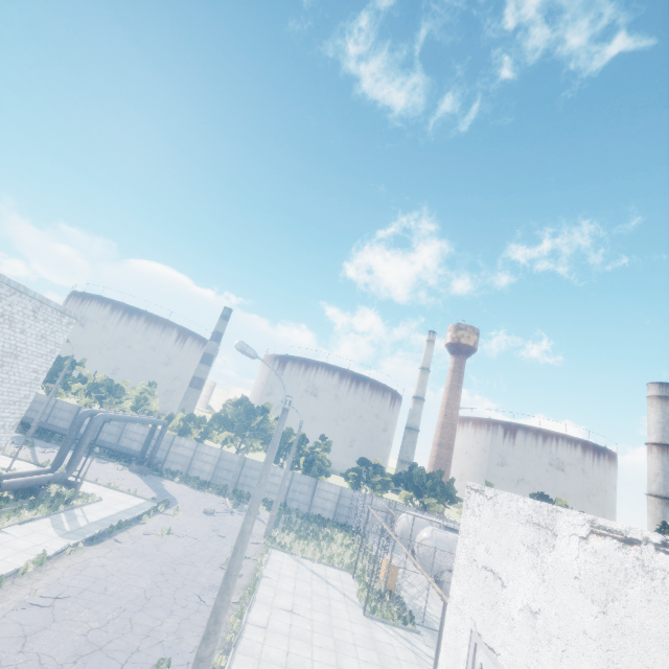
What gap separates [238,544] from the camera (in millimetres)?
9992

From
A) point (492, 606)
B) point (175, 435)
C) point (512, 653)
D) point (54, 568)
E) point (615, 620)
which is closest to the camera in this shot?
point (615, 620)

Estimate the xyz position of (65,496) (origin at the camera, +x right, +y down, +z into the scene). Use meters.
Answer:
(-17.10, 10.26, 21.25)

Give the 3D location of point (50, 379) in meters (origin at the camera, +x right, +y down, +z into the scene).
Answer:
(-34.20, 5.48, 40.31)

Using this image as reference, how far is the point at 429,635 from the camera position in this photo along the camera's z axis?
59.0 ft

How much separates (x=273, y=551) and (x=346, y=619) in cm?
788

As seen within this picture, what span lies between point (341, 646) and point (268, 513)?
19620mm

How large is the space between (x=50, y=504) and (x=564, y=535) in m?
26.0

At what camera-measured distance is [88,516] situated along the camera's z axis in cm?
1969

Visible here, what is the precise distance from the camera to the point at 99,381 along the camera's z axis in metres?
44.1

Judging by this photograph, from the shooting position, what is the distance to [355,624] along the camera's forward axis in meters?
16.7

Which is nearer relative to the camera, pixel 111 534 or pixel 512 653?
pixel 512 653

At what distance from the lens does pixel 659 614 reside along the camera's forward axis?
3.78 m

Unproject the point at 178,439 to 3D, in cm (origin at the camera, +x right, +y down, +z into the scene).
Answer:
(-1822, 1225, 3900)

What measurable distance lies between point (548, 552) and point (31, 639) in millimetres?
14589

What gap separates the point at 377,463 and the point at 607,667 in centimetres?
4110

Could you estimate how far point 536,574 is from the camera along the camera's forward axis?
5.69 meters

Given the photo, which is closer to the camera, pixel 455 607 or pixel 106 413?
pixel 455 607

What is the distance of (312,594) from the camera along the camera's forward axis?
18.5m

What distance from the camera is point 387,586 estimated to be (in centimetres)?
2058

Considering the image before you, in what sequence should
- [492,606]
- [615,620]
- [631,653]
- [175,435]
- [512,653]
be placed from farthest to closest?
[175,435] → [492,606] → [512,653] → [615,620] → [631,653]

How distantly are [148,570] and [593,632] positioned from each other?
18296 millimetres

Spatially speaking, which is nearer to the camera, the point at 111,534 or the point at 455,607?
the point at 455,607
